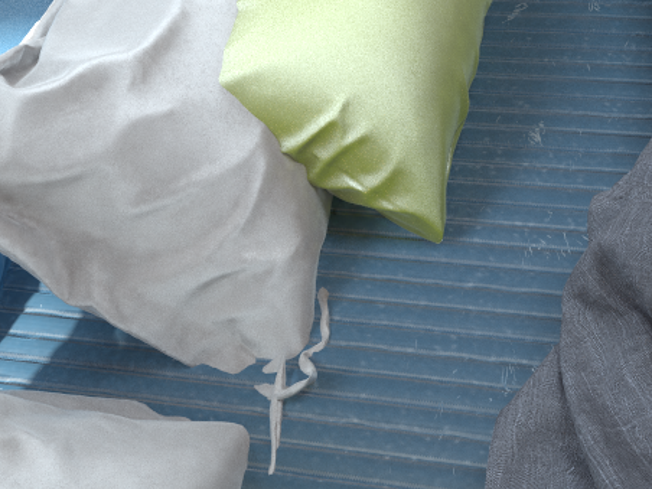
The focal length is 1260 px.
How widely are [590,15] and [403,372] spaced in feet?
1.71

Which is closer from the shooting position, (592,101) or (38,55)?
(38,55)

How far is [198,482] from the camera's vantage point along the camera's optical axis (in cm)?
117

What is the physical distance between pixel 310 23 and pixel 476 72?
273 millimetres

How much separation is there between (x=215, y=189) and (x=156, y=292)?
11 centimetres

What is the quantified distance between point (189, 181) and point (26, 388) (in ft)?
0.89

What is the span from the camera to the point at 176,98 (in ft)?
4.07

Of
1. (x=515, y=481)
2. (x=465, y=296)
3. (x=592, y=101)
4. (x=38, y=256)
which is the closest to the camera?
(x=515, y=481)

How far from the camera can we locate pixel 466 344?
1267 millimetres

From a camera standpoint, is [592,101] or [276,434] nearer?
[276,434]

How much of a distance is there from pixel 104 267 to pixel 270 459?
0.78 ft

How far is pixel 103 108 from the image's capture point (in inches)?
47.6

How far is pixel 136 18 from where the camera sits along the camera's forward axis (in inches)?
50.1

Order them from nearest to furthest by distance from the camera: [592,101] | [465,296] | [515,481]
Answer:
[515,481] < [465,296] < [592,101]

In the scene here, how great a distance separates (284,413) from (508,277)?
26cm

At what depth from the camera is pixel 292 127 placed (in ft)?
4.22

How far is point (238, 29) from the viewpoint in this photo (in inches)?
50.9

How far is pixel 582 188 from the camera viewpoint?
1.35 m

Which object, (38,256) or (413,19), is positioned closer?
(38,256)

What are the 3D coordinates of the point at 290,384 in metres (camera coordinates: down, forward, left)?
(0.13, 1.28, 0.03)

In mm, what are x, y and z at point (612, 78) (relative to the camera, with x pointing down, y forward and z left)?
(-186, 1437, -329)

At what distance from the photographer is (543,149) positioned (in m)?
1.40

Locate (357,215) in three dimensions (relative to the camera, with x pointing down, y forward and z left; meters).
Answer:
(-0.03, 1.39, -0.03)
